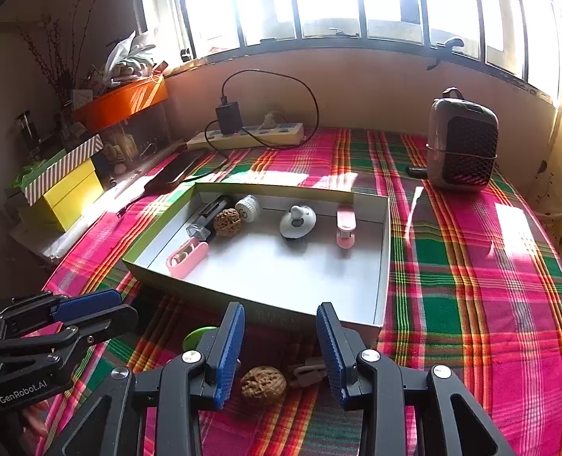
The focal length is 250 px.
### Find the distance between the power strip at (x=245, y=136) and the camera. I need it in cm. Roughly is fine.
48 centimetres

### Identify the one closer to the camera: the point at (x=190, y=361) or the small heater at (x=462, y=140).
The point at (x=190, y=361)

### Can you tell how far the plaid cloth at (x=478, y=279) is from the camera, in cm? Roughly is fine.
18 centimetres

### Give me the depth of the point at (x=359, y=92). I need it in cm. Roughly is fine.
46 centimetres

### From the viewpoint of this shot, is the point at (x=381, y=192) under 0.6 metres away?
Yes

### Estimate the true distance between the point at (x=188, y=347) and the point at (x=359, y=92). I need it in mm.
552 millimetres

